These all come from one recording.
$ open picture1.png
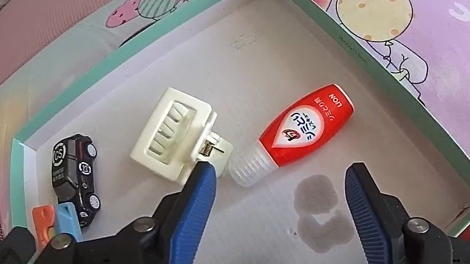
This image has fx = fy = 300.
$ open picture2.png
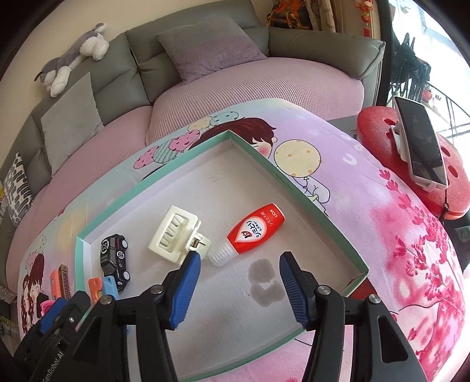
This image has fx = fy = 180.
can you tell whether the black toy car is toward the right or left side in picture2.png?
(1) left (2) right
1
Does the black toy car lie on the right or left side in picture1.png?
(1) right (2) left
2
